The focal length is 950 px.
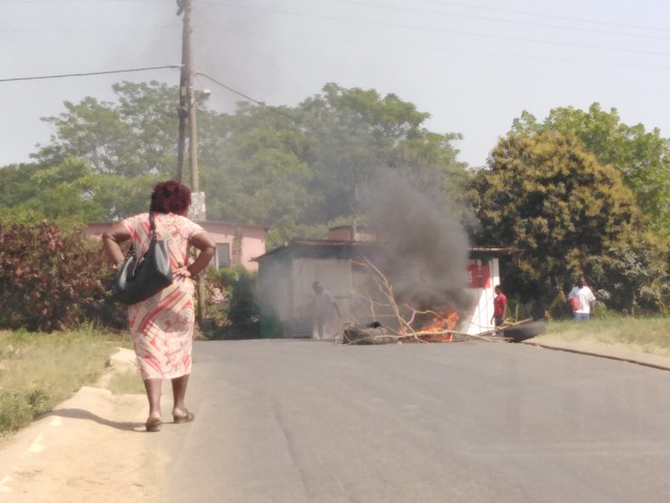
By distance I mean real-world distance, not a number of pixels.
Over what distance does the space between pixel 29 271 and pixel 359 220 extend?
2828 cm

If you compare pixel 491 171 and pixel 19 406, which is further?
pixel 491 171

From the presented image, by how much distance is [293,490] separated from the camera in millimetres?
6094

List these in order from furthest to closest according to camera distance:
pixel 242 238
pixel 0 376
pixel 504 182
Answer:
pixel 242 238 → pixel 504 182 → pixel 0 376

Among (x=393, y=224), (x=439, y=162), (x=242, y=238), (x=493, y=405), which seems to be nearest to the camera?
(x=493, y=405)

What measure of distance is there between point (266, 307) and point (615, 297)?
1194cm

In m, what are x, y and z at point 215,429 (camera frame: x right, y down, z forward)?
(-1.04, 1.56, 8.35)

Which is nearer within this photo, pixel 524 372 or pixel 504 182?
pixel 524 372

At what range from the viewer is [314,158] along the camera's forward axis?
71.4 m

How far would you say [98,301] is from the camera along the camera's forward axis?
928 inches

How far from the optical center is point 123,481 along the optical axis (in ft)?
21.1

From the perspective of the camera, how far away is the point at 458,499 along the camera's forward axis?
5.82 meters

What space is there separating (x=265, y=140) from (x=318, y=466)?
2517 inches

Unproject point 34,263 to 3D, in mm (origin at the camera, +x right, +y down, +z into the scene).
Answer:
(-6631, 256, 21031)

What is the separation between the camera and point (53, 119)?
6656cm

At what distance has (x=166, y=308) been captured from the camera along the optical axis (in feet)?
25.5

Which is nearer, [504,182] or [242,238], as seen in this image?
[504,182]

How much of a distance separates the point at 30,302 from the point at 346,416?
1392cm

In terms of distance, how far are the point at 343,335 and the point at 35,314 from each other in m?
6.86

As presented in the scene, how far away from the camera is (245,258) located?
48062 millimetres

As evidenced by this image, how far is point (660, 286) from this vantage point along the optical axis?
31375 millimetres

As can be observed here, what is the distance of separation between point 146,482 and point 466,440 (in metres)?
2.57

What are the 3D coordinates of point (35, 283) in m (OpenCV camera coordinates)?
(-6.59, 0.71, 20.95)
